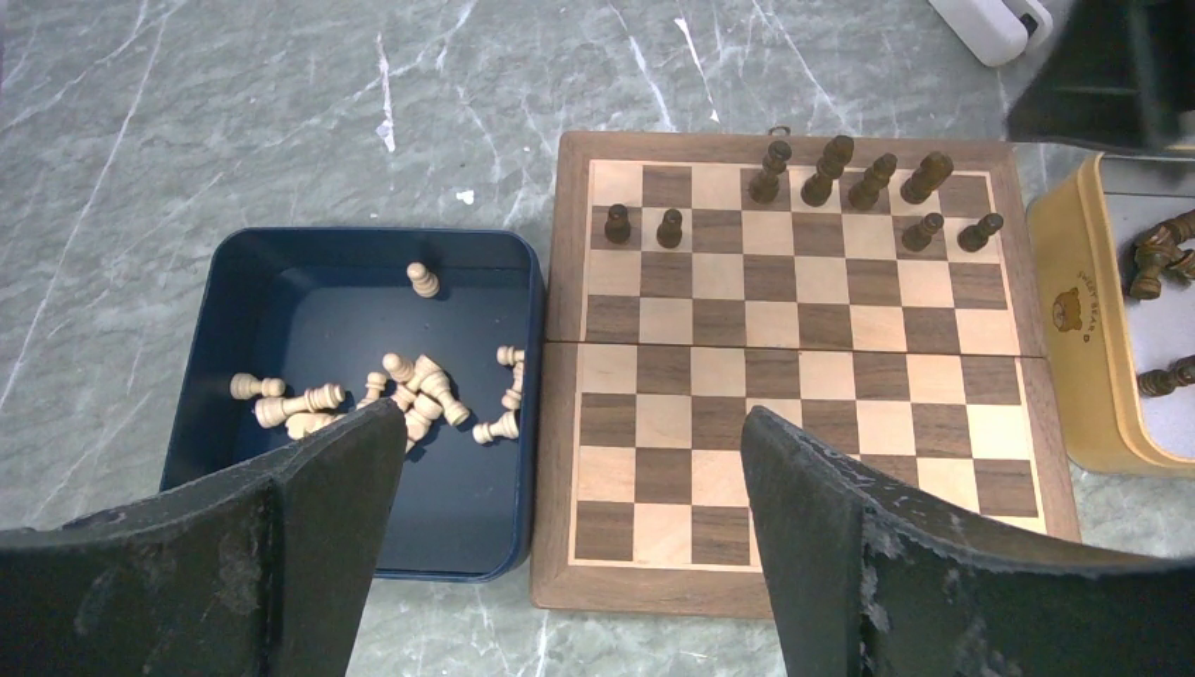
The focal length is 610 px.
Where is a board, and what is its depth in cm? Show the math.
Position in the image: (832, 327)
Edges: (544, 372), (1049, 381)
Size in pixels = √((1049 - 544)² + (381 - 372)²) = 505 px
Physical size ≈ 28.5 cm
Distance from the camera = focal length × physical size / size in pixels = 610 × 28.5 / 505 = 34.4 cm
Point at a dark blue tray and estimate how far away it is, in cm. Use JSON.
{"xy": [313, 306], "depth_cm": 38.9}
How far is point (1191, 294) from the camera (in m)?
0.376
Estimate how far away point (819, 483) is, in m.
0.097
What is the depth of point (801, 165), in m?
0.383
